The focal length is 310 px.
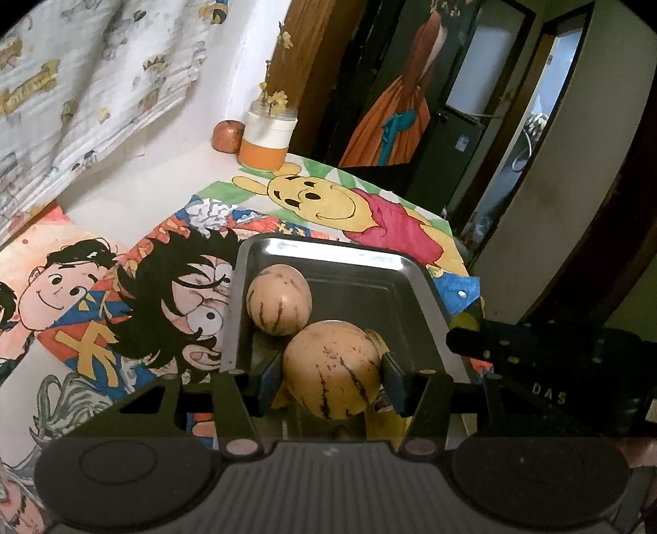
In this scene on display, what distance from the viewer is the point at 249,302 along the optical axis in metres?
0.22

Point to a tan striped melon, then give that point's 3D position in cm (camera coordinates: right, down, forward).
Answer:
[279,299], at (-3.6, 1.0, 21.1)

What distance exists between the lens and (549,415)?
60 mm

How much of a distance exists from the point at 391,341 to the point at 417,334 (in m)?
0.03

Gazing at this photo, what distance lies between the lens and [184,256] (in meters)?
0.27

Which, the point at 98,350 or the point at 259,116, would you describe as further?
the point at 259,116

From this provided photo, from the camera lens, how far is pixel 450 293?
337 millimetres

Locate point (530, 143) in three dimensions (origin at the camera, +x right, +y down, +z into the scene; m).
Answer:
(1.510, -1.066, 1.763)

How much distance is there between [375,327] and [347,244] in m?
0.11

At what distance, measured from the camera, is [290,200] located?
0.42 meters

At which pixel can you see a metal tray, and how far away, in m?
[329, 250], 0.324 m

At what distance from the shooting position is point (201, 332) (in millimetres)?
212

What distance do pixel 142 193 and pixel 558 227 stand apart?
1263mm

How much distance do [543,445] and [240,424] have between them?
0.07 m

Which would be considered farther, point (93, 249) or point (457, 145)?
point (457, 145)

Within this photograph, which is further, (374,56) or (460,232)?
(460,232)

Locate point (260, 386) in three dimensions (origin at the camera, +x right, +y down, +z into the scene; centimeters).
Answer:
(-2.6, 3.8, 10.6)

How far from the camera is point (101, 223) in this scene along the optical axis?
0.26 meters

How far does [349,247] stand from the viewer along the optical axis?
13.09 inches
